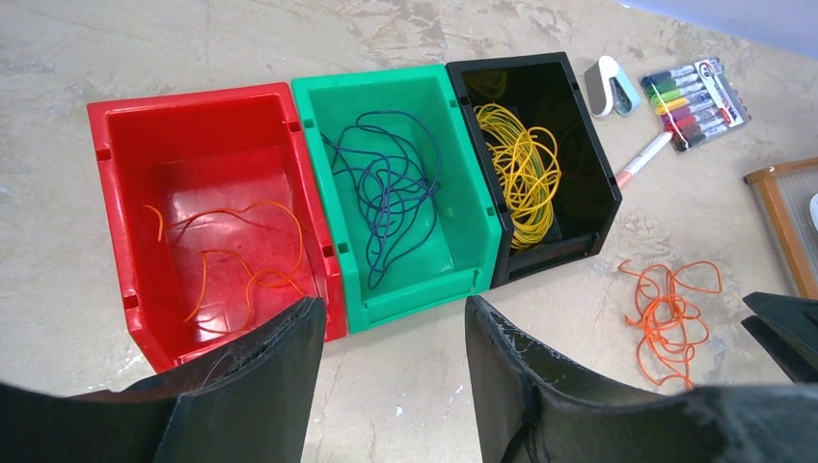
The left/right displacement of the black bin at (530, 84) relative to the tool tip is twelve centimetres right.
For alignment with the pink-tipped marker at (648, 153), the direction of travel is right.
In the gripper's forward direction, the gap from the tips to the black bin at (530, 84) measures twenty-eight centimetres.
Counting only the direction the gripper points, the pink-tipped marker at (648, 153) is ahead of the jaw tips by thirty centimetres.
